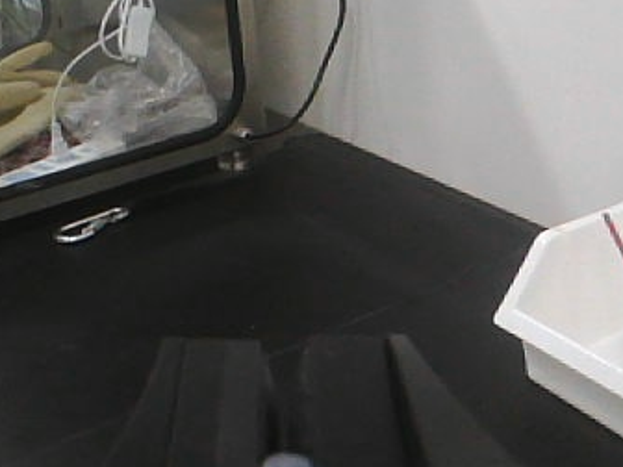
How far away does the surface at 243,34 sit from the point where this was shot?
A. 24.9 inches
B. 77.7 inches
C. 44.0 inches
C. 44.0 inches

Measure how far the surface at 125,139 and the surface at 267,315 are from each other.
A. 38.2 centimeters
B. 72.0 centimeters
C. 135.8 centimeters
A. 38.2 centimeters

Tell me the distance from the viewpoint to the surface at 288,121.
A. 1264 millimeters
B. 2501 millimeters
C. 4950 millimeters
A. 1264 millimeters

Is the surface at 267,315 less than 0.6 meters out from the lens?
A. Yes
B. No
B. No

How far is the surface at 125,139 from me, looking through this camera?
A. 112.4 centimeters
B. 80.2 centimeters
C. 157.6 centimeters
A. 112.4 centimeters

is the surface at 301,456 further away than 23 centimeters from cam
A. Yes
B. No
B. No

